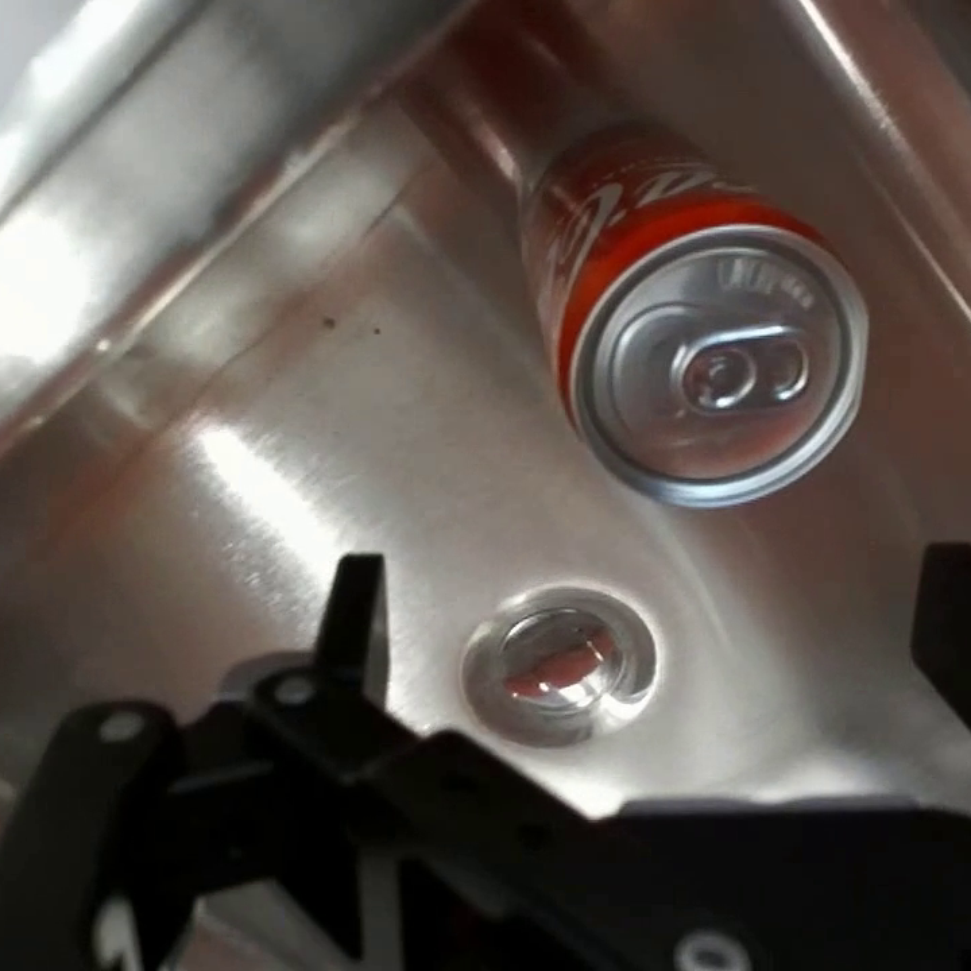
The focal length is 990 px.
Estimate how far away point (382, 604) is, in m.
0.14
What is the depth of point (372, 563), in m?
0.15
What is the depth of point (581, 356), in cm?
17.5
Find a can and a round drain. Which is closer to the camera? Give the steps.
Can: at (700, 305), depth ≈ 17.2 cm
Round drain: at (561, 656), depth ≈ 33.4 cm
Compare the depths: 17.2 < 33.4
Closer to the camera: can
